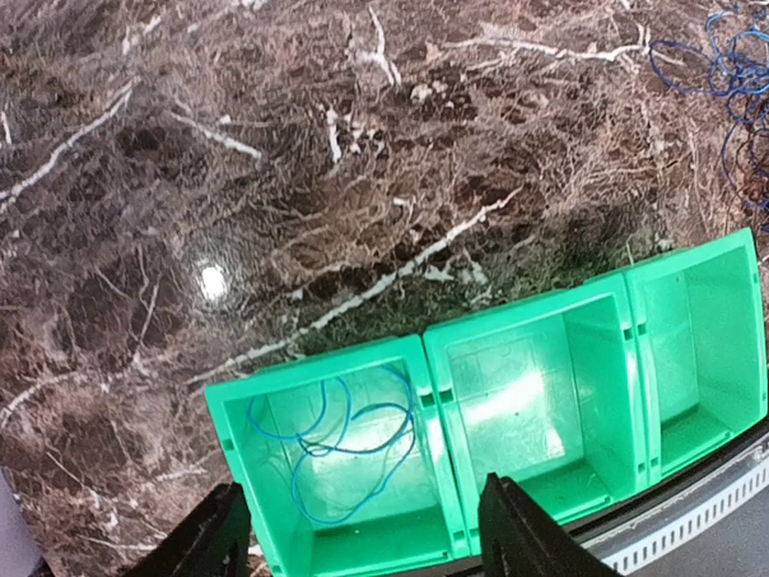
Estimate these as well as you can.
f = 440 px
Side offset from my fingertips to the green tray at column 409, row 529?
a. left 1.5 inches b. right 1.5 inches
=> b.
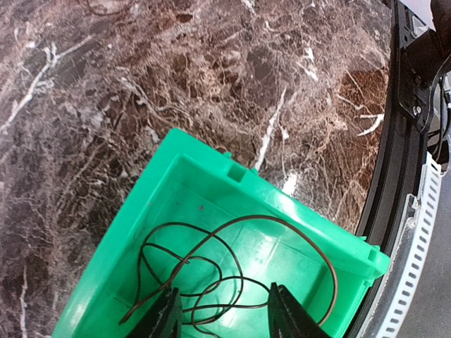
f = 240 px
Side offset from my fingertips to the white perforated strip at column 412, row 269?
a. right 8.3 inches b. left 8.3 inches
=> a.
